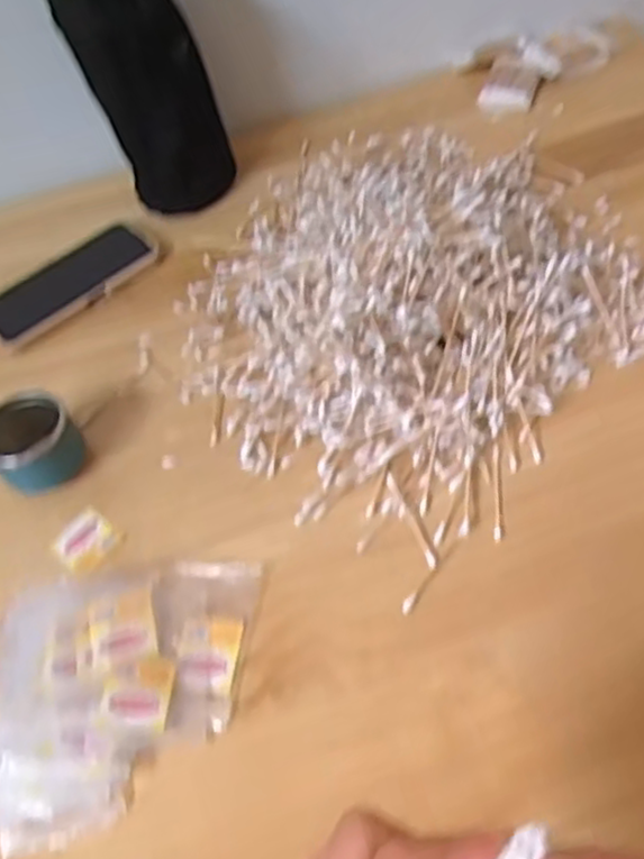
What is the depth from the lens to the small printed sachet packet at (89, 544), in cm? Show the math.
Edges: (62, 566), (108, 520)
Physical span parallel to the image plane: about 4.5 cm
Span in the image = sqrt((108 - 62)^2 + (566 - 520)^2) = 65 px
Focal length: about 790 px
Distance = focal length * physical span / span in the image = 790 * 4.5 / 65 = 54.7 cm
